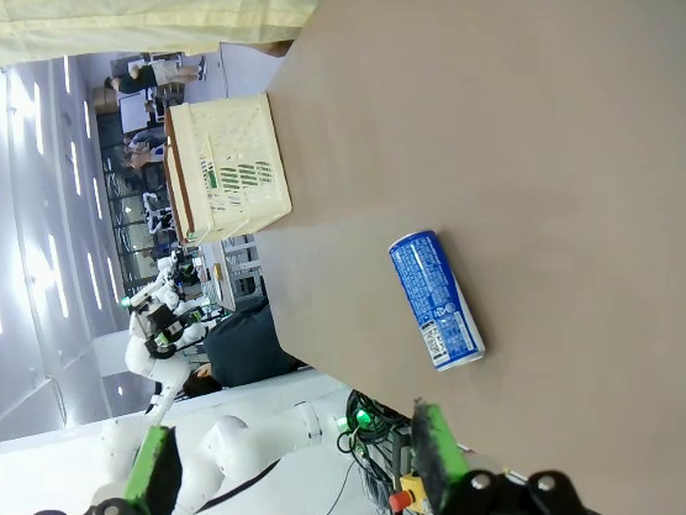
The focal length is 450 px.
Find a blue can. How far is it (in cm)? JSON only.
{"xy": [441, 310], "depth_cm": 39.9}
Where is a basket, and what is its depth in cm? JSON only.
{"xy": [223, 169], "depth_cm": 81.2}
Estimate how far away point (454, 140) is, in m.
0.380
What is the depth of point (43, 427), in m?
3.015
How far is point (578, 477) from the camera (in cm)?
30.8
